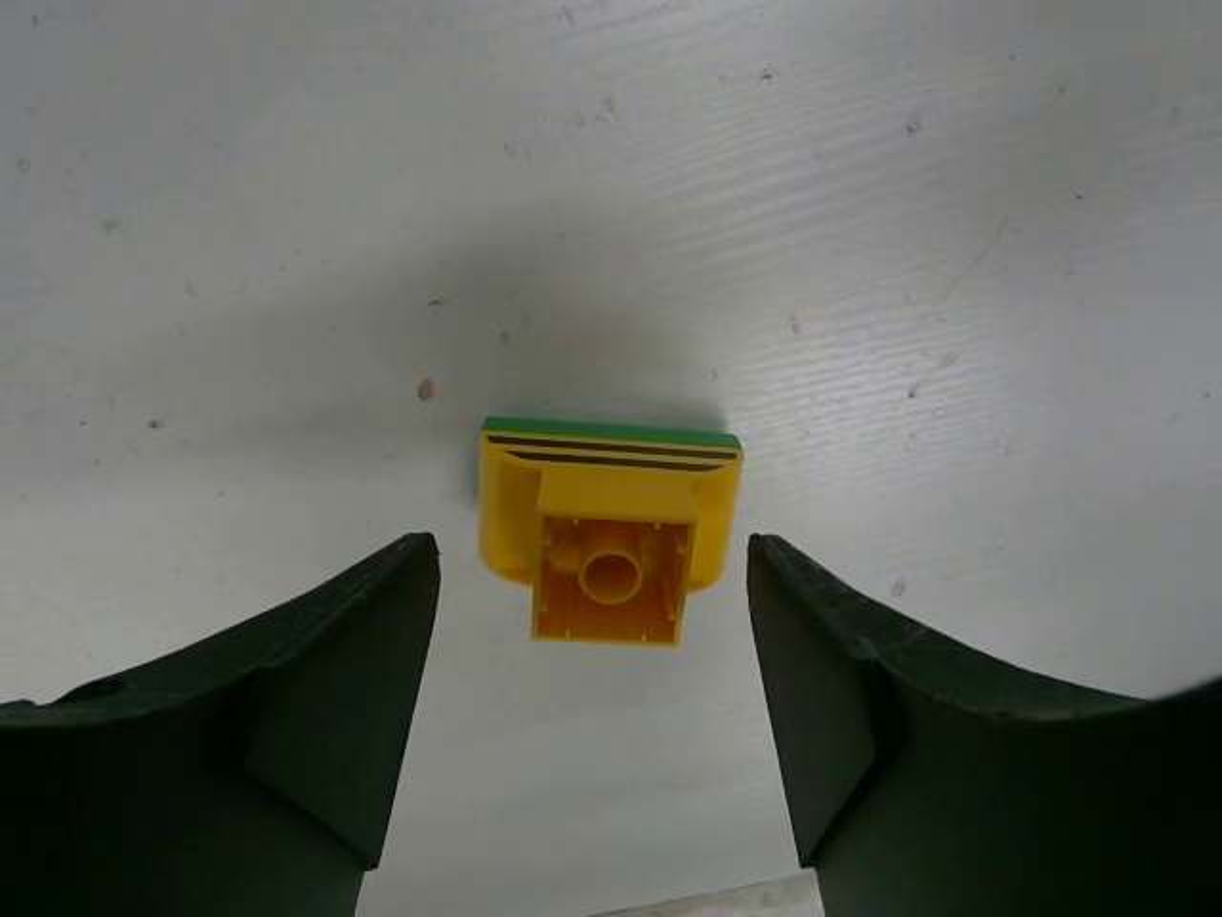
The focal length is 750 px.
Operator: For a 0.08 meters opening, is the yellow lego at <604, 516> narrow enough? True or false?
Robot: true
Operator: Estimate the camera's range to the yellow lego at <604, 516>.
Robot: 0.148 meters
